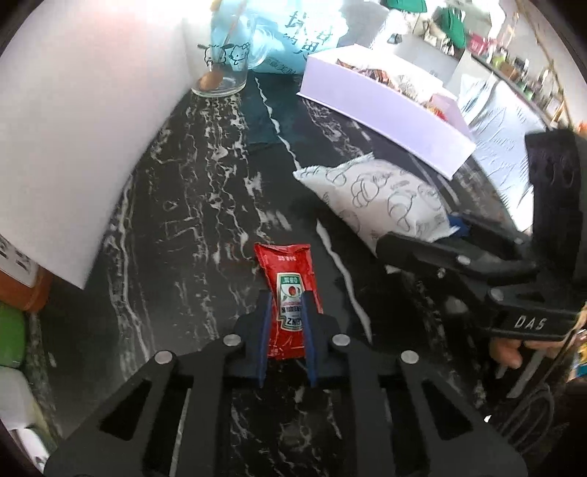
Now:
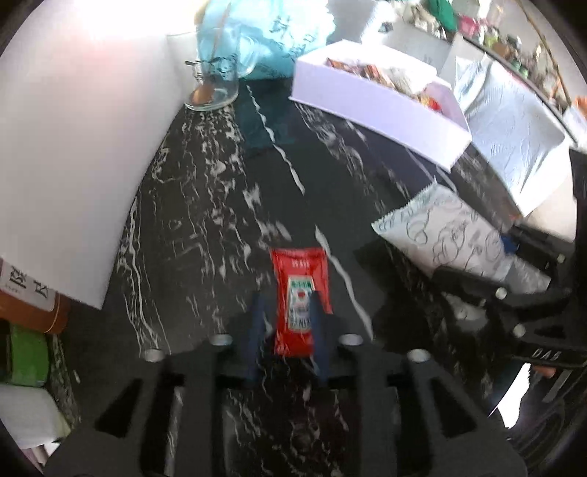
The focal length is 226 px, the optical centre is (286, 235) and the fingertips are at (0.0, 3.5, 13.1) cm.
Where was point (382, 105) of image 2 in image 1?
[389, 107]
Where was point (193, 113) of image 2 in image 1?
[199, 99]
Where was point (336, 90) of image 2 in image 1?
[345, 88]
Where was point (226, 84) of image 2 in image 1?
[235, 74]
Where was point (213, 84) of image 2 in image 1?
[222, 72]
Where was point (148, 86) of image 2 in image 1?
[157, 65]
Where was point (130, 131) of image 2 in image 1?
[134, 106]
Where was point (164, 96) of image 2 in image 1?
[171, 79]
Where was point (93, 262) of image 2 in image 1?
[80, 239]
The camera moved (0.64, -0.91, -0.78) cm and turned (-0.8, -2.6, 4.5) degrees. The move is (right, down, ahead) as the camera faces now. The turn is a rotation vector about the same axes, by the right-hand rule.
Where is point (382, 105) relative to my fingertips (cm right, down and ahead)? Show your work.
Match in image 1: (389, 107)
Lens distortion: too large to triangulate
Depth: about 20.4 cm
Right of the camera: about 10.6 cm
Down from the camera: about -14.5 cm
Offset = (right, down, depth) - fingertips = (10.6, -14.5, 20.4) - (0.0, 3.5, 13.1) = (10.6, -18.0, 7.3) cm
If I closed now, would that point be between the fingertips? no
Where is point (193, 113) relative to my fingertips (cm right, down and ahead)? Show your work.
Match in image 1: (199, 99)
Lens distortion: too large to triangulate
Depth: about 23.4 cm
Right of the camera: about -11.5 cm
Down from the camera: about -15.1 cm
Offset = (right, down, depth) - fingertips = (-11.5, -15.1, 23.4) - (0.0, 3.5, 13.1) = (-11.5, -18.6, 10.3) cm
If I closed now, would that point be between the fingertips? no
